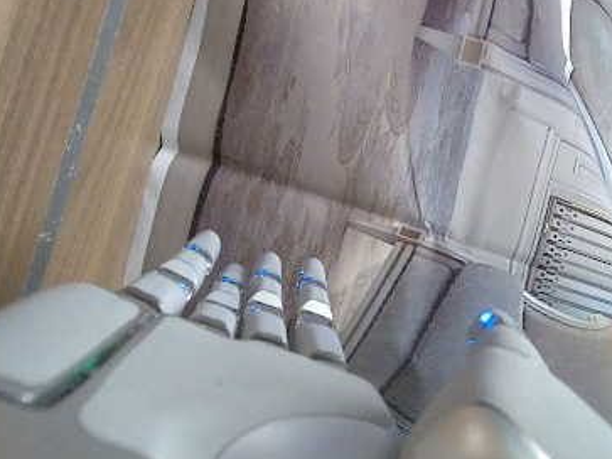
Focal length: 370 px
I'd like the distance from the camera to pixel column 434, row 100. Roughly 0.374 m from the viewpoint.
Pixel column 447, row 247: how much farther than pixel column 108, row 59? Around 0.116 m, I think.
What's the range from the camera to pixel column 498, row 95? The depth is 0.381 m.
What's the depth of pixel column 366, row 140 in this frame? That's 0.366 m.
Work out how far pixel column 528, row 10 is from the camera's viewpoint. Maybe 0.401 m.
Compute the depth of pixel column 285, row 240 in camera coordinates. Maybe 0.366 m.
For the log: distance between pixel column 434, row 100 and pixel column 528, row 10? ~0.149 m
